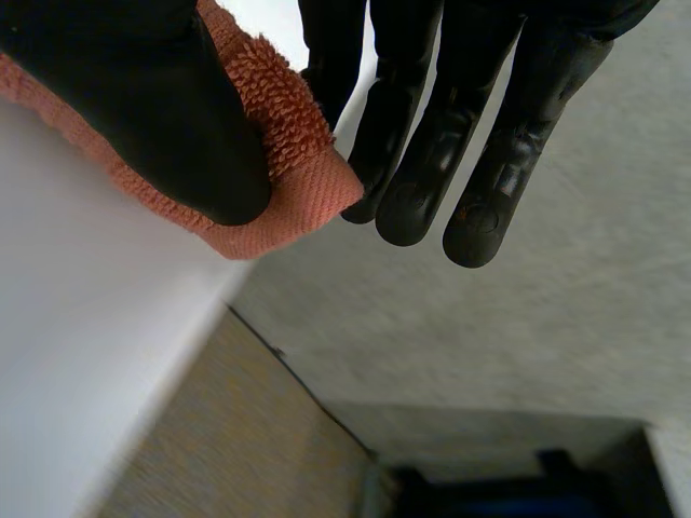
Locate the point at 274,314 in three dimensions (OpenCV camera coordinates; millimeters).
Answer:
(-167, 147, 1063)

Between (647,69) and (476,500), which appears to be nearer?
(647,69)

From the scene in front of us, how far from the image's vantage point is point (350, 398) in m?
1.217

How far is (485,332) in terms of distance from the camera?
921 millimetres

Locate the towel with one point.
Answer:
[293,130]

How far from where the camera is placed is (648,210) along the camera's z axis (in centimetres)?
66.7

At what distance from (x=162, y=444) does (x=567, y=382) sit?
0.878 meters

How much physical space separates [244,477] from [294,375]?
0.295 m

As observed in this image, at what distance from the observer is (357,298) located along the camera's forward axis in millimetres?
952

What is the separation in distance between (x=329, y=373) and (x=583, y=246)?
2.342ft

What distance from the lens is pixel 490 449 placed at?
1198mm

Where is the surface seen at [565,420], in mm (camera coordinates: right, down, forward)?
(549, 405, 1037)

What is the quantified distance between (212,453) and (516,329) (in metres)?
0.714

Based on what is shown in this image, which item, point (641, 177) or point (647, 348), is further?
point (647, 348)

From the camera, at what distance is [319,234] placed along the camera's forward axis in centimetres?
86.6

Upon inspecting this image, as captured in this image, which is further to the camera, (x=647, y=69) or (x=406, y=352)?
(x=406, y=352)

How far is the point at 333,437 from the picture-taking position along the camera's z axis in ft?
4.245

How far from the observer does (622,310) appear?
79.4 centimetres
